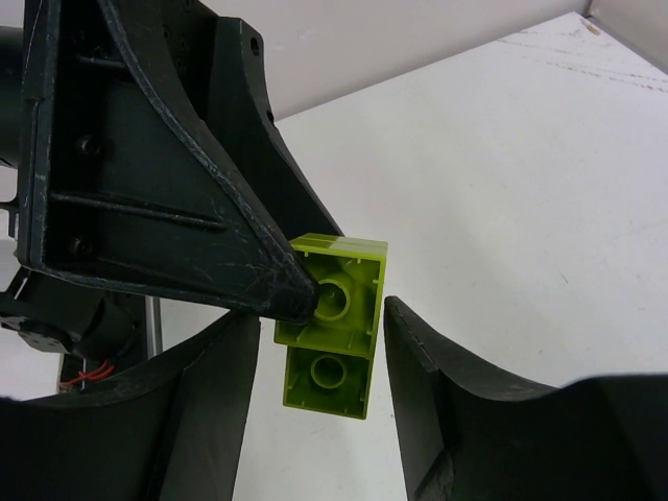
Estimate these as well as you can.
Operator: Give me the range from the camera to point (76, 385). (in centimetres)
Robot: 45.7 cm
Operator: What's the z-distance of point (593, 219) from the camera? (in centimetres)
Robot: 43.0 cm
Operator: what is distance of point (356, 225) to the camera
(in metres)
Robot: 0.491 m
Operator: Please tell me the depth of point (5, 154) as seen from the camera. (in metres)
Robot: 0.152 m
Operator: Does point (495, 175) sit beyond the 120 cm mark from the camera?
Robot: no
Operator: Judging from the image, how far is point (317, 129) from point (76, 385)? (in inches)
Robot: 17.5 in
